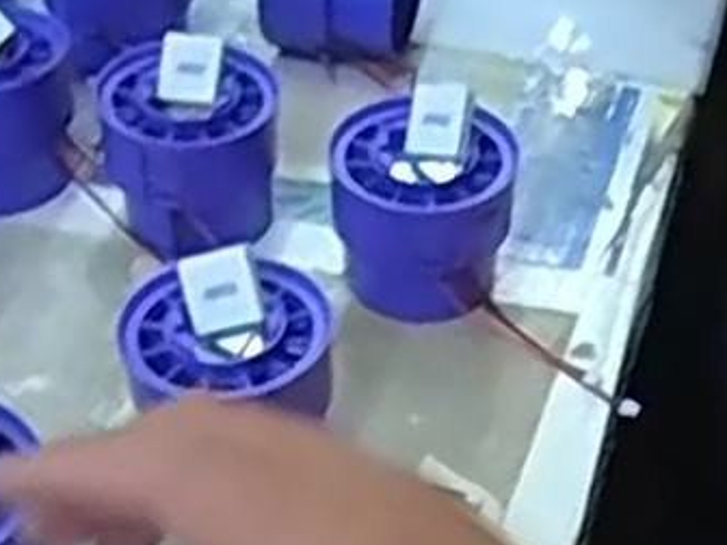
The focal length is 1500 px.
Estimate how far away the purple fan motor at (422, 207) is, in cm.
45.4
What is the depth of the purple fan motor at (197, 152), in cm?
47.6
